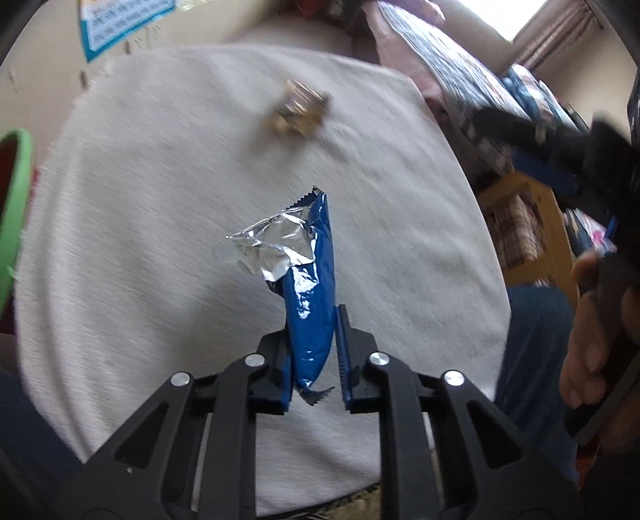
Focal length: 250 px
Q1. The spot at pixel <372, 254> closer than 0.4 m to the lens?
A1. yes

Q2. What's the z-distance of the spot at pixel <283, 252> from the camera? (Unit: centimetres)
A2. Looks like 11.3 cm.

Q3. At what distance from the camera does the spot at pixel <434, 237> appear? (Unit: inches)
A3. Maybe 9.2 in.

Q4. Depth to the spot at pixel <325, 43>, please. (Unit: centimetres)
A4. It's roughly 127.0 cm from the lens.

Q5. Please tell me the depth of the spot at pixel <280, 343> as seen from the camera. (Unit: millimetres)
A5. Looks like 88 mm.

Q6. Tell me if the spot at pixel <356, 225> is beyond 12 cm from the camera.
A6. yes

